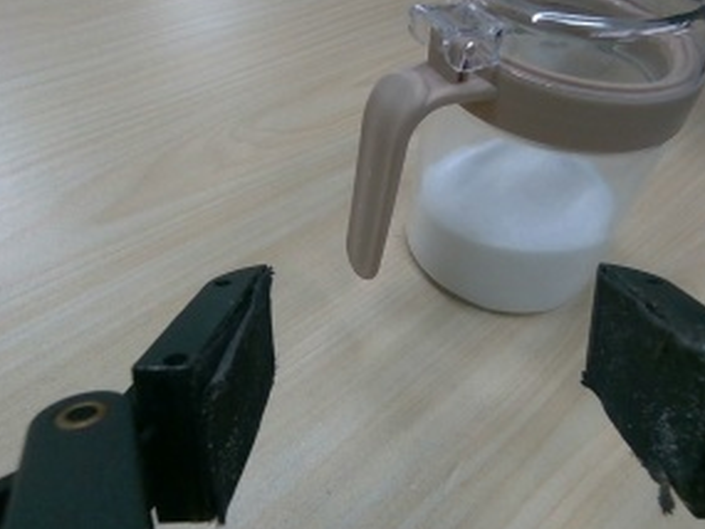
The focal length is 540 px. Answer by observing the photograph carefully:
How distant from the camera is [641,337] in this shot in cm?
7.9

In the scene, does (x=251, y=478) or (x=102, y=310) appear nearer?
(x=251, y=478)

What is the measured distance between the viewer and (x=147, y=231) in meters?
0.220

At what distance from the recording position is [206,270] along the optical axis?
208 millimetres

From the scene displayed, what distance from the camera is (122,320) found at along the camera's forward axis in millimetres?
191

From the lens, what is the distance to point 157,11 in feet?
1.163

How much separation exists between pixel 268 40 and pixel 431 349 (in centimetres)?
24.0

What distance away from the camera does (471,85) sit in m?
0.136

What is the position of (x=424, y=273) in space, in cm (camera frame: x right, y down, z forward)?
(2.9, 0.3, 21.3)

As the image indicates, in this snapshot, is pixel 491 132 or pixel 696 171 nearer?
pixel 491 132

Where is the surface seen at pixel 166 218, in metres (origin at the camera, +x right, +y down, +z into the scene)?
(-0.075, -0.019, 0.226)

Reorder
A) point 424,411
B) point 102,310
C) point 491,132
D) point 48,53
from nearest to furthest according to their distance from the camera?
point 491,132 → point 424,411 → point 102,310 → point 48,53

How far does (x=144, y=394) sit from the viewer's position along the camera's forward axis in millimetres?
68

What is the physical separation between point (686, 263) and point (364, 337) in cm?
14.7

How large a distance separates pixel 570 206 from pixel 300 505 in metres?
0.122

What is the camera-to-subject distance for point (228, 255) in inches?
8.40

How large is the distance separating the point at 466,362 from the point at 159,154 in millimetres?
168

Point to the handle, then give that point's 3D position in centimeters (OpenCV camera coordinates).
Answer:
(382, 161), at (0.8, -2.8, 14.6)
